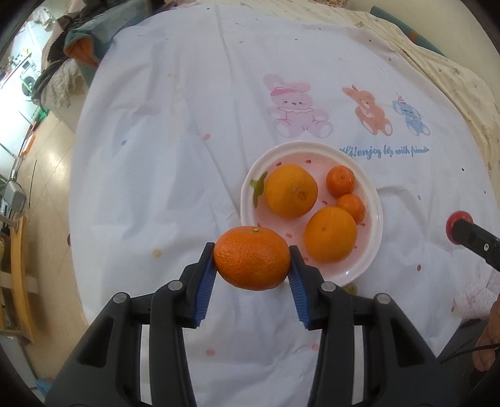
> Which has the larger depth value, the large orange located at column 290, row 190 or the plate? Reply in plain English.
The plate is further.
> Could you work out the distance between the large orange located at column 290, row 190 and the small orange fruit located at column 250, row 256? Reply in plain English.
Just about 123 millimetres.
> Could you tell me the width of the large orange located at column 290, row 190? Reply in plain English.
It measures about 60 millimetres.
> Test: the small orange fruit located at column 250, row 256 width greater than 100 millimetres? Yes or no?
no
